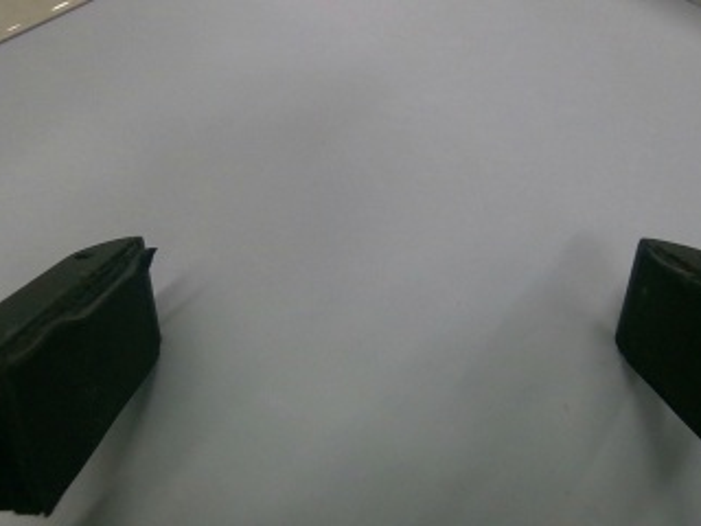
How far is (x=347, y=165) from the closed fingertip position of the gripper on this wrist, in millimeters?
28

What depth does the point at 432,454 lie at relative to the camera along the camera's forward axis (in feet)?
0.288

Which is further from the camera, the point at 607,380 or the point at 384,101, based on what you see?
the point at 384,101

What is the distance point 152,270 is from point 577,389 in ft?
0.296

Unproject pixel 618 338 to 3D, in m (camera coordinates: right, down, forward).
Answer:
(0.054, 0.015, 0.094)

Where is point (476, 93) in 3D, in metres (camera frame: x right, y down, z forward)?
(0.032, -0.043, 0.121)

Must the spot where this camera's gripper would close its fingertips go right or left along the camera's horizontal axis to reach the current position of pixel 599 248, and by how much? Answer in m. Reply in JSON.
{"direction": "right", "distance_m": 0.044}

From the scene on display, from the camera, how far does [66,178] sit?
4.36 inches

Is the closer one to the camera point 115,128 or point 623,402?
point 623,402

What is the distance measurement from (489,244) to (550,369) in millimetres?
29

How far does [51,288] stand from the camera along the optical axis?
2.61 inches

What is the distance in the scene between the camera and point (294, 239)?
105mm

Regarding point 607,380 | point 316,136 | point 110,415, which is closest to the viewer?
point 110,415

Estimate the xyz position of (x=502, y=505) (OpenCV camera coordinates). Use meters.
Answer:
(0.027, 0.043, 0.084)

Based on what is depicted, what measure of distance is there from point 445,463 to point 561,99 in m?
0.093

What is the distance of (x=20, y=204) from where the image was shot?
0.108 metres

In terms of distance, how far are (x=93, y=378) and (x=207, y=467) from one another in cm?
3.0

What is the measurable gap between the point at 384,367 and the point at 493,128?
0.065 meters

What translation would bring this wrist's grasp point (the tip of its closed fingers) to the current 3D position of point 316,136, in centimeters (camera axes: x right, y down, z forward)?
(-1.9, -3.2, 0.4)

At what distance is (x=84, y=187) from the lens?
110mm

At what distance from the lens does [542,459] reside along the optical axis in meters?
0.087

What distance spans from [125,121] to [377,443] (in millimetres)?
96

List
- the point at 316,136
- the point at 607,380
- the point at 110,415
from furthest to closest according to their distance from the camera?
the point at 316,136 → the point at 607,380 → the point at 110,415

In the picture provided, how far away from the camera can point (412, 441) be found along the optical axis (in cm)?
8.9

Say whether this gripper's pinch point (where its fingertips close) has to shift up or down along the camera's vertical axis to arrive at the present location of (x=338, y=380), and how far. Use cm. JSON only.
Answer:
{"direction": "down", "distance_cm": 2.1}

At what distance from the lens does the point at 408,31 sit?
5.08 inches
